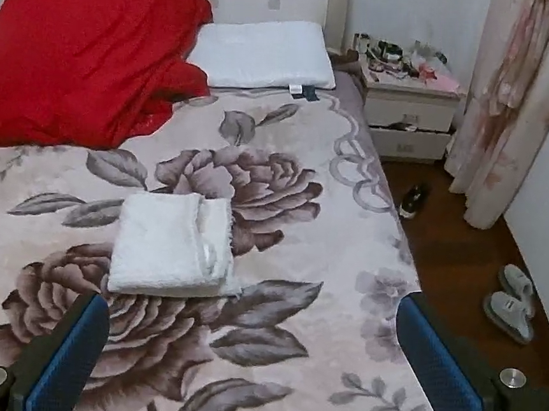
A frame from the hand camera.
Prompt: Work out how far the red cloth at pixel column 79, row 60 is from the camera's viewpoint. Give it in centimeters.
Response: Around 113.5 cm

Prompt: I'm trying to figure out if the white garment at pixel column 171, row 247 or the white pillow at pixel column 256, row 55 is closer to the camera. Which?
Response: The white garment

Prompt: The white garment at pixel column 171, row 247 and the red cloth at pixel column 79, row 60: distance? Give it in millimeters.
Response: Around 743 mm

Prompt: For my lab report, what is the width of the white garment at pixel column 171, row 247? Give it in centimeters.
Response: Around 24.5 cm

